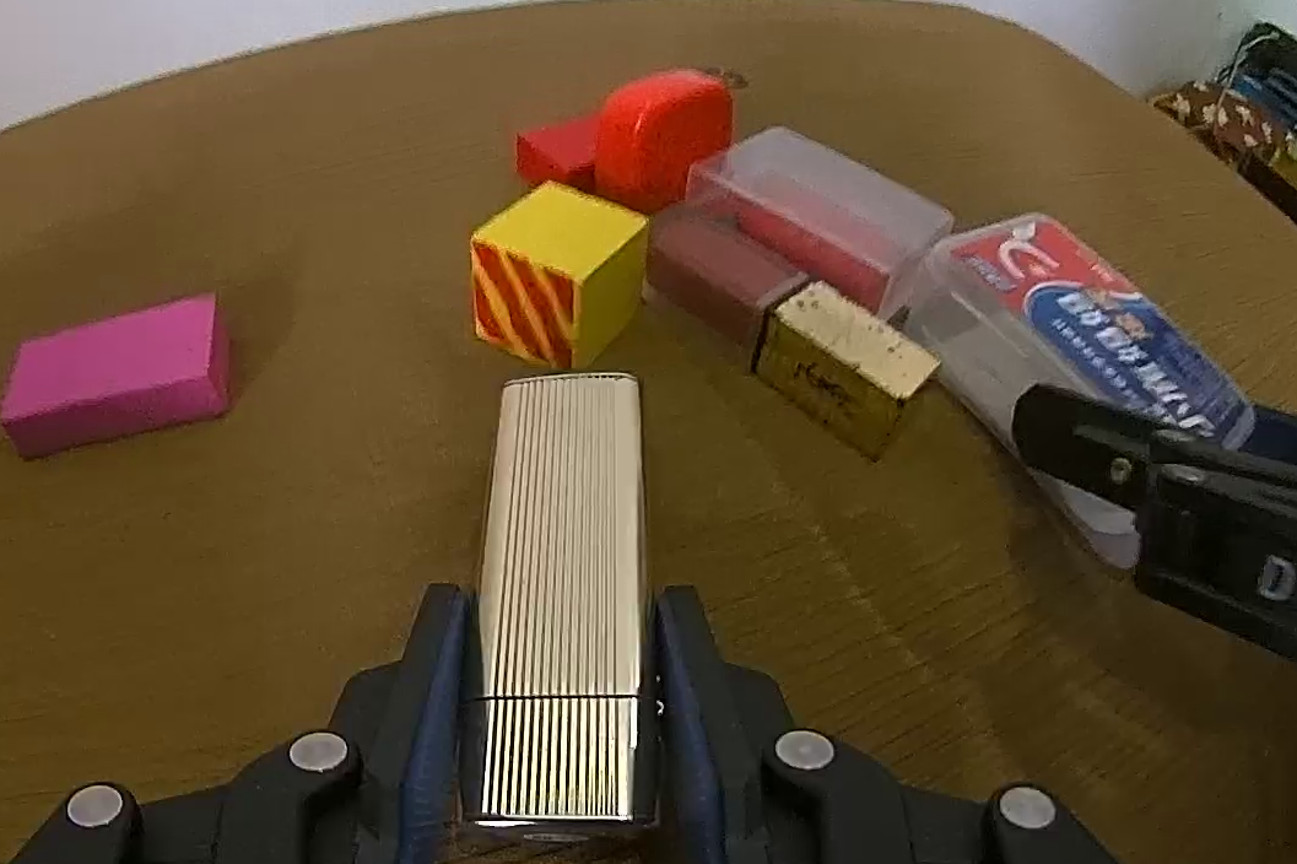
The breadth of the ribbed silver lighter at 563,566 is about 2.5 centimeters.
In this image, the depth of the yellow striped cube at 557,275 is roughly 15.3 centimeters.
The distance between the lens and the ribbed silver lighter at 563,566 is 11.1 centimeters.
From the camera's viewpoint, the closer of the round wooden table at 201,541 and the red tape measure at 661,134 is the round wooden table.
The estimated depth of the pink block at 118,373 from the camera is 14.9 centimeters.
